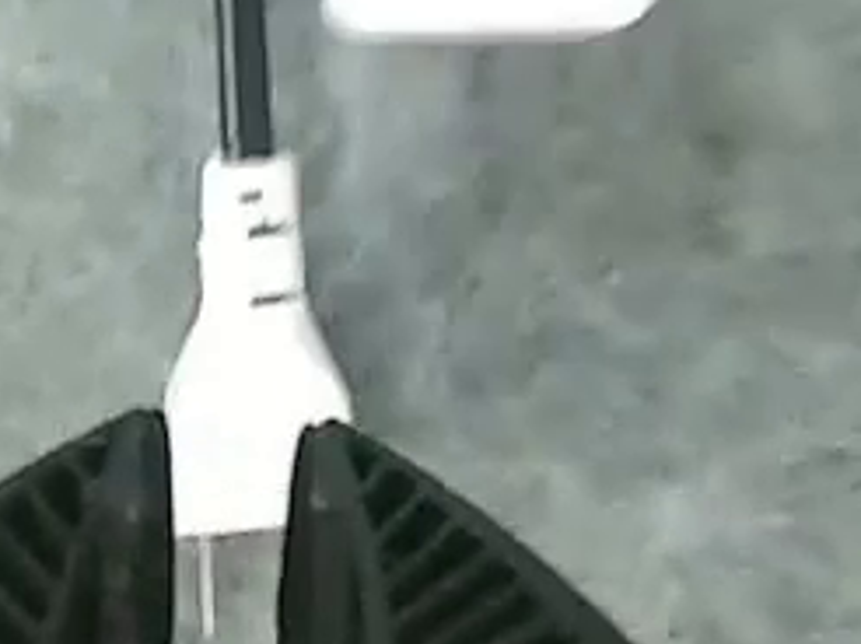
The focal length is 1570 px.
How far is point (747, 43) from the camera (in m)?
0.170
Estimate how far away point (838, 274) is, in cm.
17.5
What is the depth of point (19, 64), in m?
0.166
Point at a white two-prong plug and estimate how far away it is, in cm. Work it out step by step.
Pixel: (257, 379)
Edge pixels: (164, 395), (345, 381)
Span in the image = √((345 − 164)² + (395 − 381)²) = 182 px
True span ≈ 1.8 cm
Depth = focal length × true span / span in the image = 1570 × 1.8 / 182 = 15.5 cm
